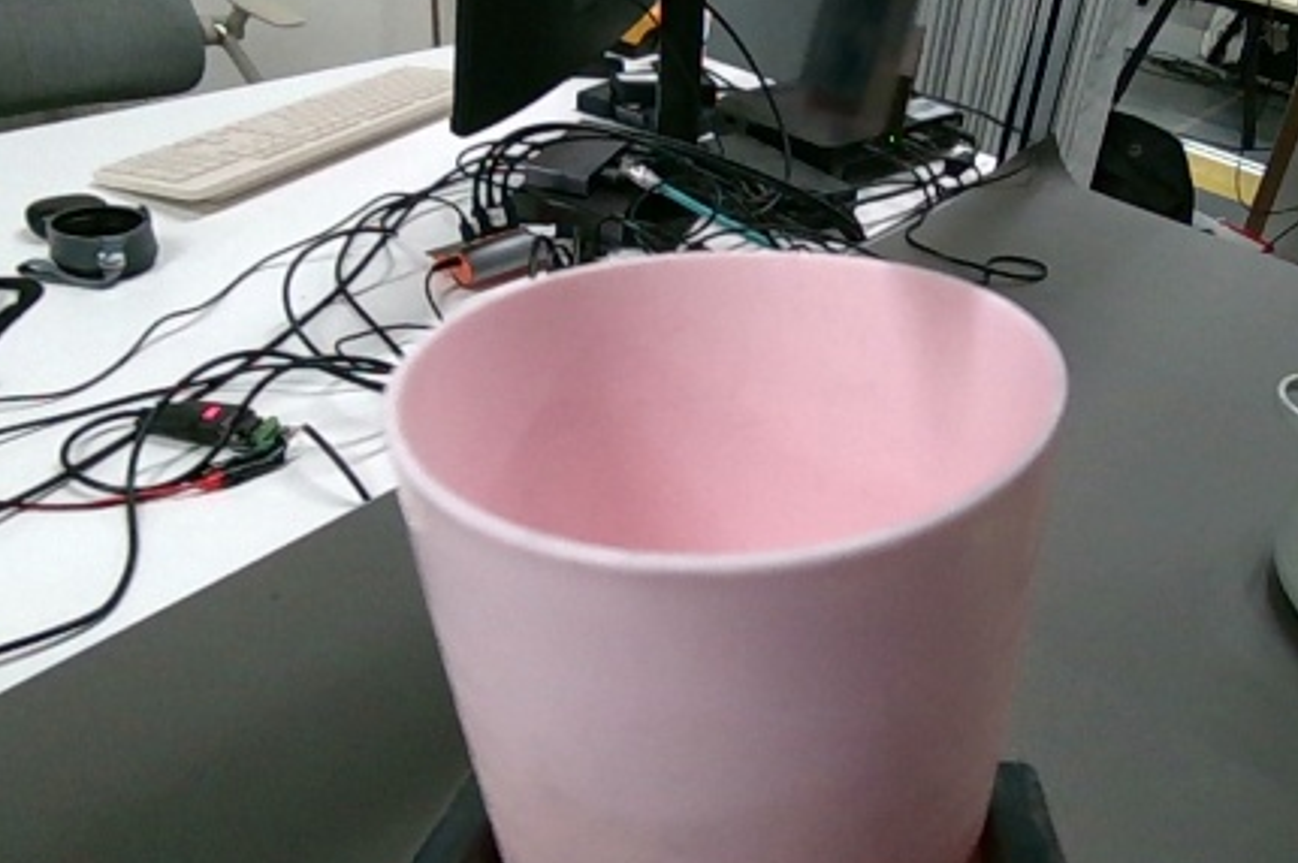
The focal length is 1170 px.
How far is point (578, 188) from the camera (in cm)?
106.7
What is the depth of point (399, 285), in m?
0.967
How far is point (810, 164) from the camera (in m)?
1.227
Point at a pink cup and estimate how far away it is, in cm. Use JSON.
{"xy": [728, 493], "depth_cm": 15.7}
